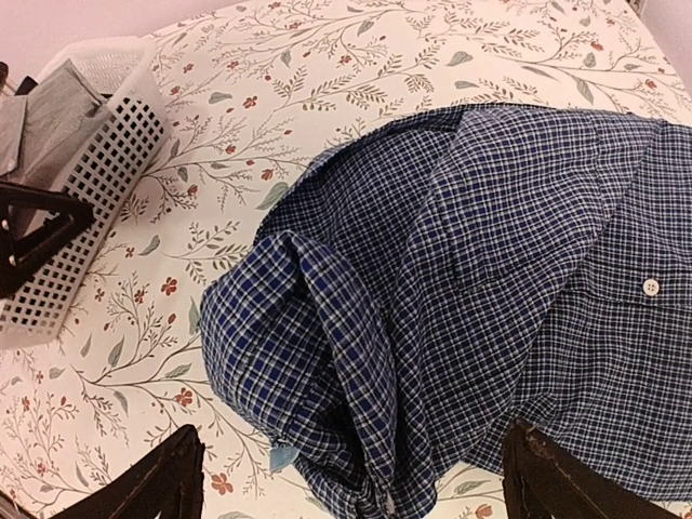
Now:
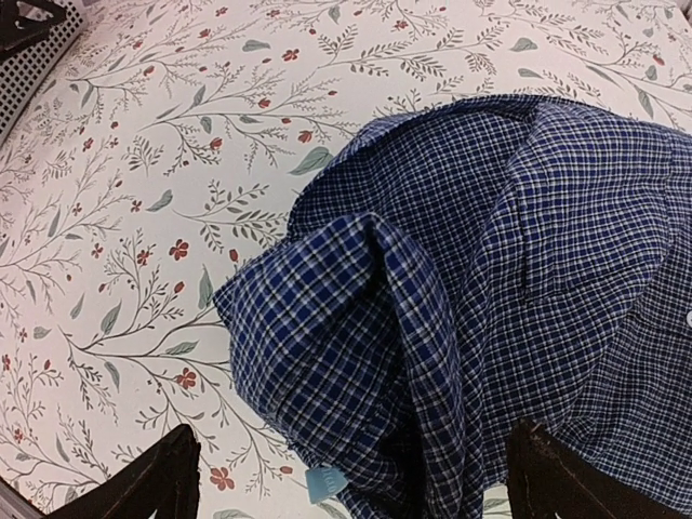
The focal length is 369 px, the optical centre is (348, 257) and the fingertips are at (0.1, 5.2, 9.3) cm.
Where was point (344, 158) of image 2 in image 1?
[292, 189]
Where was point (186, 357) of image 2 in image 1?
[182, 378]
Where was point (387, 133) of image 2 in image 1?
[327, 162]
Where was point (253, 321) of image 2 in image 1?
[212, 326]
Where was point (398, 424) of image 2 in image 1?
[334, 400]
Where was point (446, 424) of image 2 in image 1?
[365, 393]
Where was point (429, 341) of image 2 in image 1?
[341, 325]
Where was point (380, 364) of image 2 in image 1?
[313, 351]
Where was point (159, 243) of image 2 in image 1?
[152, 282]
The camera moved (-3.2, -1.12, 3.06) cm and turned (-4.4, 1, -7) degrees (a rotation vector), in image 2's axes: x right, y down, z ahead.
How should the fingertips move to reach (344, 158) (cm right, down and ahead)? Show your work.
Same point in image 1: (292, 189)
Lens distortion: small
With the camera's turn undone = (292, 189) rotated by (4.4, -1, 7) degrees = (295, 152)
Parallax in x = 295 - 344 = -49 px
Pixels from centre = 295 - 348 = -53 px
Depth = (focal length * move right - pixels from centre * move ahead) / parallax = (369 * (-3.2) - (-53) * 3.06) / (-49) = (-1180.8 - (-162.18)) / (-49) = -1018.62 / (-49) = 20.8 cm
Right of the camera = (x - centre x) * depth / focal length = (344 - 348) * 20.8 / 369 = -0.2 cm
Down from the camera = (y - centre y) * depth / focal length = (158 - 257) * 20.8 / 369 = -5.6 cm
Offset = (right, down, depth) - fingertips = (-0.2, -5.6, 20.8) - (0.1, 5.2, 9.3) = (-0.3, -10.8, 11.5) cm
Would closing now pinch that exact spot? no
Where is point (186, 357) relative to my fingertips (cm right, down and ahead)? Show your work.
Same point in image 1: (182, 378)
Lens distortion: too large to triangulate
Depth ~ 23.4 cm
Right of the camera ~ -11.3 cm
Down from the camera ~ 6.9 cm
Offset = (right, down, depth) - fingertips = (-11.3, 6.9, 23.4) - (0.1, 5.2, 9.3) = (-11.4, 1.7, 14.1) cm
Would closing now pinch that exact spot? no
